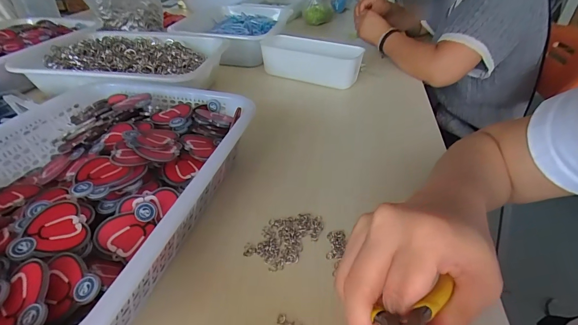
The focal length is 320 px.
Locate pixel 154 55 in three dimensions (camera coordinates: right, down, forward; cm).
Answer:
(-25.5, -20.3, 61.2)

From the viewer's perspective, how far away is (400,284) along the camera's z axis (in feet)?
0.52

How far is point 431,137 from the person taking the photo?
2.659ft

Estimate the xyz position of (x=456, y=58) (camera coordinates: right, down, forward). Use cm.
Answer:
(33.8, -21.1, 65.2)

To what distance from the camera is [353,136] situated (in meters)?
0.76

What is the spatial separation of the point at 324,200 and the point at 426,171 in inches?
10.98

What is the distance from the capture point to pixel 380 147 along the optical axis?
79.9 centimetres

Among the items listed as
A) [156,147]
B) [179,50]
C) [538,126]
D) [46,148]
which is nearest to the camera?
[538,126]

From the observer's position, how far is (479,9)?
0.63 meters

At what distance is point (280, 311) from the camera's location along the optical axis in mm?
276

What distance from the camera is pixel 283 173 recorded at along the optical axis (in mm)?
793

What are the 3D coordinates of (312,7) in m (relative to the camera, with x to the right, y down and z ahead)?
(0.075, -0.505, 1.050)

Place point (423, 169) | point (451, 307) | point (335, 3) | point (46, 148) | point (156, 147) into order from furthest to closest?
1. point (335, 3)
2. point (423, 169)
3. point (46, 148)
4. point (156, 147)
5. point (451, 307)

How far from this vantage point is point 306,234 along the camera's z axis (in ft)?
1.13

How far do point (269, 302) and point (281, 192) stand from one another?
1.764 ft

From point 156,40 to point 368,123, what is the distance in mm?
500

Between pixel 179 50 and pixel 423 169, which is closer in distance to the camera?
pixel 179 50

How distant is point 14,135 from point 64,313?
261 mm

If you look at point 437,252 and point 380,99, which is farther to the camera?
point 380,99

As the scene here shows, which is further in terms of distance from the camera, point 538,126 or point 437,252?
point 538,126

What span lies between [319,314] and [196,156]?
0.20 metres

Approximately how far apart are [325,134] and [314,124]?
4.2 centimetres

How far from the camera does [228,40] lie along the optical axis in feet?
2.21
